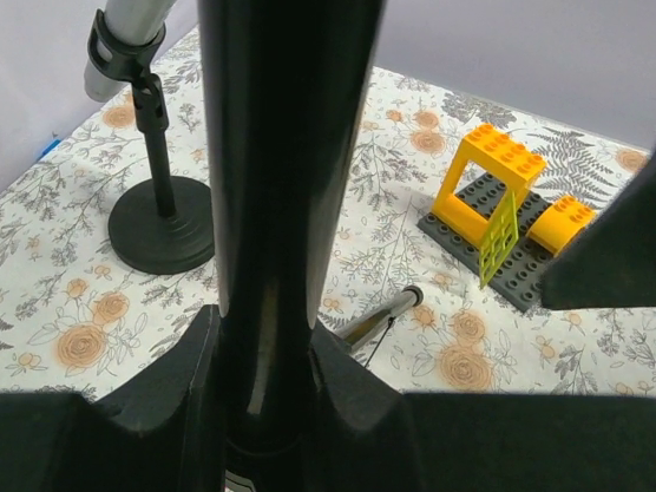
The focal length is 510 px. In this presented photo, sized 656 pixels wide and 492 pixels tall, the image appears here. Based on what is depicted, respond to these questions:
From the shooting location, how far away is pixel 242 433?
0.113 meters

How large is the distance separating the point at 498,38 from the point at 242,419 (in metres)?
0.683

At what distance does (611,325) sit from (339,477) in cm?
48.0

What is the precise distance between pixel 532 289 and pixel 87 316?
39.3cm

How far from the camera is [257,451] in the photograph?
116 millimetres

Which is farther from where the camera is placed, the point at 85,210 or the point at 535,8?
the point at 535,8

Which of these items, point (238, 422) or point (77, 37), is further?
point (77, 37)

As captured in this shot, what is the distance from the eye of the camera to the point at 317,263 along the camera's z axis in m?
0.083

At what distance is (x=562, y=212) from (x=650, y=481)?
1.604 ft

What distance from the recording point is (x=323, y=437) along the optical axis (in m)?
0.086

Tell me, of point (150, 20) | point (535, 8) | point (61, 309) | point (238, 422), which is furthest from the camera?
point (535, 8)

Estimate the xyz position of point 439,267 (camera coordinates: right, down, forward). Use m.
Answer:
(0.103, 0.020, 0.491)

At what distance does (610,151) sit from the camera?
0.631 metres

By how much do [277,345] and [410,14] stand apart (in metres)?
0.692

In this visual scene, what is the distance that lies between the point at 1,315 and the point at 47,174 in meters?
0.169

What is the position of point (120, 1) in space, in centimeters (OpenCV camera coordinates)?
(-11.6, -13.7, 27.2)

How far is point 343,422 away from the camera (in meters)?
0.065

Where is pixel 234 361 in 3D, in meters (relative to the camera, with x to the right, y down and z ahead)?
(-0.019, 0.023, 0.099)

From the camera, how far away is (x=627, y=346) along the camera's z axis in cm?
46.5

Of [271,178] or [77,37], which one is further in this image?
[77,37]

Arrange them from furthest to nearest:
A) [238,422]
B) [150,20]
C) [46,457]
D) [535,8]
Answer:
[535,8], [150,20], [238,422], [46,457]

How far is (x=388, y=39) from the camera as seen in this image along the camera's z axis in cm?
72.6

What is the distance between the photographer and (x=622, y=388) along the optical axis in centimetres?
43.9
